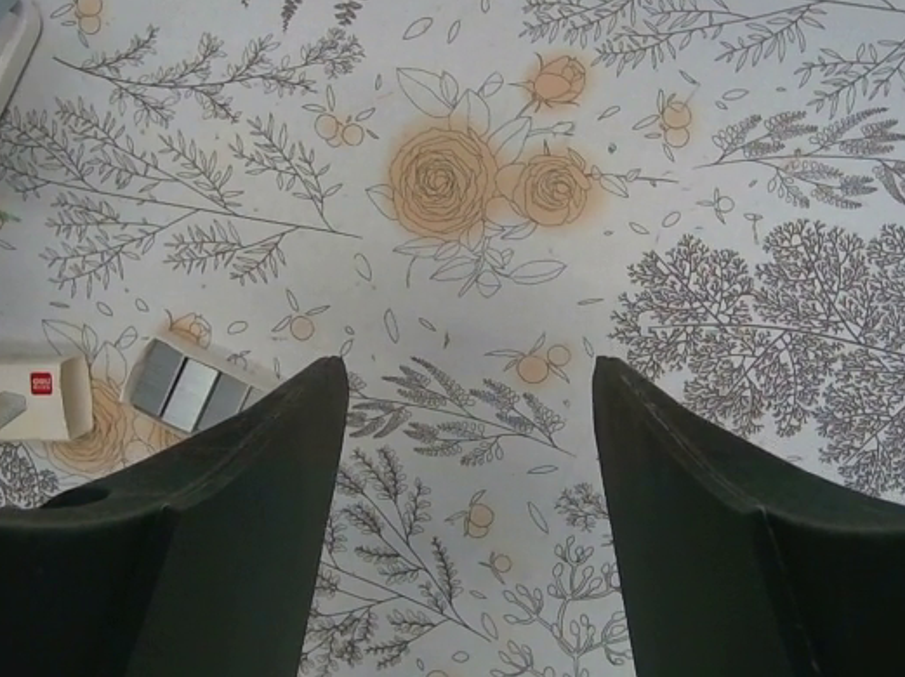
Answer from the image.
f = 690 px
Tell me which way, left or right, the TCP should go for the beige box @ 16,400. Left.
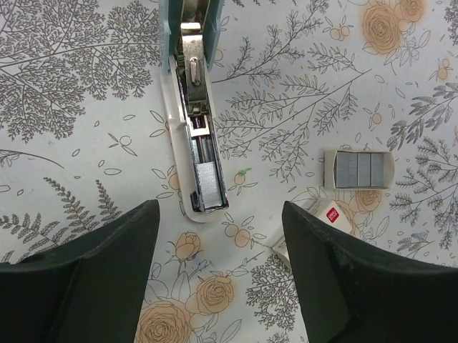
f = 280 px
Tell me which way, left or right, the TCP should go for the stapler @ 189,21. Left.
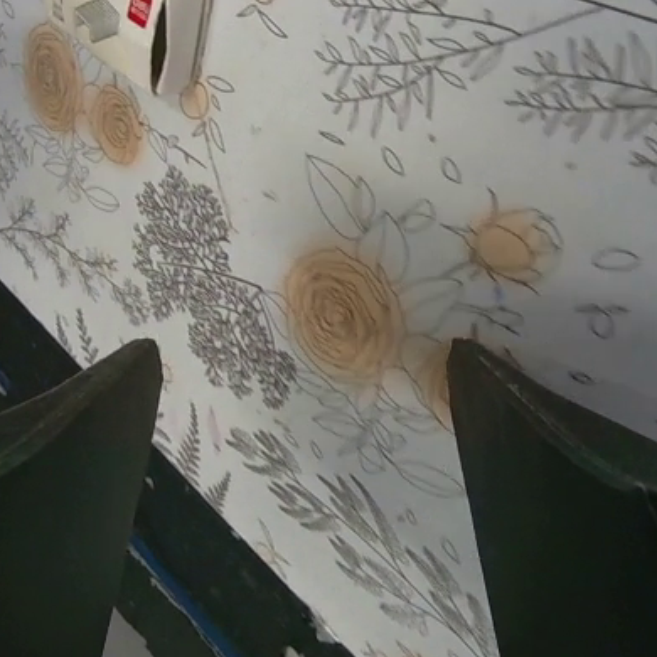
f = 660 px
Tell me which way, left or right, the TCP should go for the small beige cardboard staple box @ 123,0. Left.
